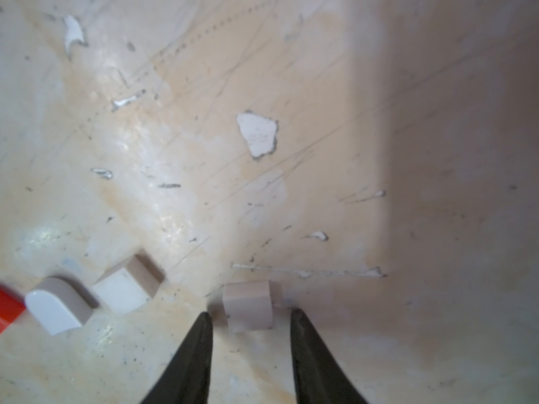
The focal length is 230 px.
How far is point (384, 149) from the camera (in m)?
0.069
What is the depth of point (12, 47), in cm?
6.2
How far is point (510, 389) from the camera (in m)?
0.108
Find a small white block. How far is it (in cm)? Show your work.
Position in the image: (126, 287)
Edges: (107, 304), (146, 268)
Size in the image = √((146 - 107)² + (304 - 268)²) = 53 px
Real size ≈ 1.9 cm
Depth = focal length · real size / size in the image = 230 · 1.9 / 53 = 8.2 cm
